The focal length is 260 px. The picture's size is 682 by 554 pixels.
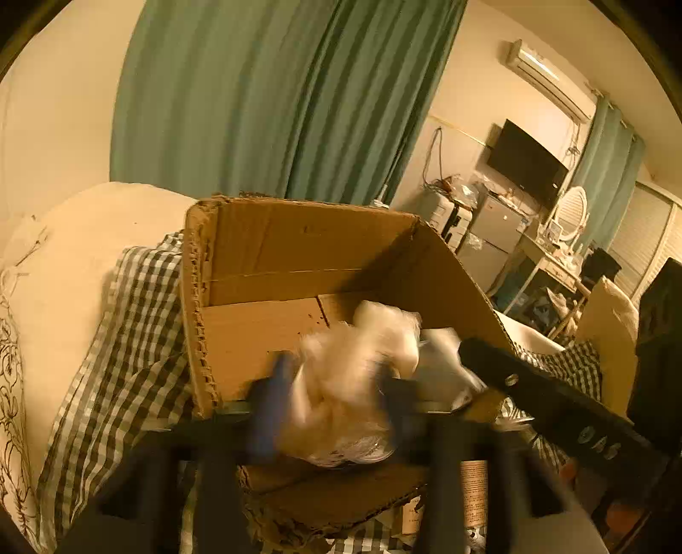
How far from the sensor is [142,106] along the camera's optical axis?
459mm

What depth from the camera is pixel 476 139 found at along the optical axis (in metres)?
1.471

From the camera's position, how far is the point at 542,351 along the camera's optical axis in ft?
1.581

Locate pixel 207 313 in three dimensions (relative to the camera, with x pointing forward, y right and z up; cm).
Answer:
(25.8, -13.2, -2.3)

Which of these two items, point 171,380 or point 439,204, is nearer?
point 171,380

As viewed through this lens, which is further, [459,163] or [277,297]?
[459,163]

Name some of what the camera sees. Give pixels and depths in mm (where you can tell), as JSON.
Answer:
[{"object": "white lace cloth", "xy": [354, 371]}, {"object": "pale pillow", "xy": [67, 264]}, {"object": "open cardboard box", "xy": [306, 242], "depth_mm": 246}]

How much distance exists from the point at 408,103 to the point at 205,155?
145.1 cm

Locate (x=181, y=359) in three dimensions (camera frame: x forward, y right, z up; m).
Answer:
(0.220, -0.145, -0.065)

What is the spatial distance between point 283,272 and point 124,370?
208 millimetres

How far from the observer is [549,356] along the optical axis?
449 mm

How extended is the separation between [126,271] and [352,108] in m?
1.908

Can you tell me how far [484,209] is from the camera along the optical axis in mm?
1413

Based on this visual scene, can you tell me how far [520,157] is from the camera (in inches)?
54.41

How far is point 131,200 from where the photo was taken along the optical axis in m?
0.445

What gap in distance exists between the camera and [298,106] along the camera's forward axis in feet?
5.076

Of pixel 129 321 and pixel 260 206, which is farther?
pixel 129 321

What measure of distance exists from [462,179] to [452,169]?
0.356 ft
